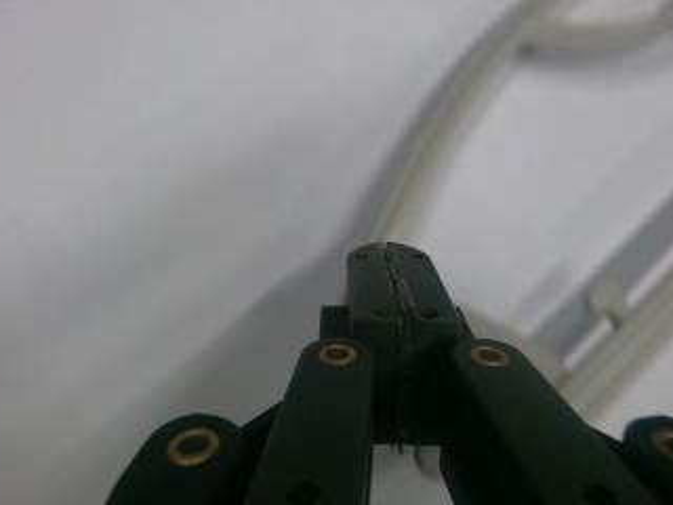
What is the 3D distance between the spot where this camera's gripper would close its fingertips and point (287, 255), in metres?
0.03

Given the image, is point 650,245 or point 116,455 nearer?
point 116,455

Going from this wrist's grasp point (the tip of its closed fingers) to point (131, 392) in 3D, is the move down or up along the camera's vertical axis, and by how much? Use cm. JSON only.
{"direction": "down", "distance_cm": 2.8}

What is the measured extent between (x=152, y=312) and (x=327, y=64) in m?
0.10

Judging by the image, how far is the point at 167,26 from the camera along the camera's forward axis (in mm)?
155

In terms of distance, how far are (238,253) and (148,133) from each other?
4.9 cm

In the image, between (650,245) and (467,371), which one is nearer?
(467,371)

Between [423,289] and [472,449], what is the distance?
0.03 m

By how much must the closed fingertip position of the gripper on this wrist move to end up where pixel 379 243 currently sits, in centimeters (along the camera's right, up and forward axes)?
(-0.1, 1.0, 0.4)

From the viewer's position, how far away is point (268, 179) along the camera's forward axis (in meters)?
0.14

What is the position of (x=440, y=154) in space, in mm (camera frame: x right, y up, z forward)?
(33, 31, 143)

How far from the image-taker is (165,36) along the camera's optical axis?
0.15 m

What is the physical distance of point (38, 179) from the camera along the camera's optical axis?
0.442 feet

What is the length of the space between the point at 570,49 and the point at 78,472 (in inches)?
7.77

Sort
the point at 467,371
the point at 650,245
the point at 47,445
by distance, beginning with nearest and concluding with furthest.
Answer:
the point at 467,371, the point at 47,445, the point at 650,245

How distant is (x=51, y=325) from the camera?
0.12 m

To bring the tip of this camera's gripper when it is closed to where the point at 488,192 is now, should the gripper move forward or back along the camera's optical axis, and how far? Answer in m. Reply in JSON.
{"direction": "forward", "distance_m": 0.026}

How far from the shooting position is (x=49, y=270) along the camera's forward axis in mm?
126

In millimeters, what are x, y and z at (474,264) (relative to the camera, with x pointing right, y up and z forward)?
(40, -3, 132)

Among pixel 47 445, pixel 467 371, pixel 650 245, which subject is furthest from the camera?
pixel 650 245

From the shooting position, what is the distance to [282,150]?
5.57 inches

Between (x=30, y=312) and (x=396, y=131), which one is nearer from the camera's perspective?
(x=30, y=312)

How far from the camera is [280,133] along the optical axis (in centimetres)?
14.3

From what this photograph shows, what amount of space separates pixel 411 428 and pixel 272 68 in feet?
0.40

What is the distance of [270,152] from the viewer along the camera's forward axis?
5.55 inches

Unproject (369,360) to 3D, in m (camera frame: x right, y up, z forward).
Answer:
(0.005, -0.017, 0.072)

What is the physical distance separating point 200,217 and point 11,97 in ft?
0.24
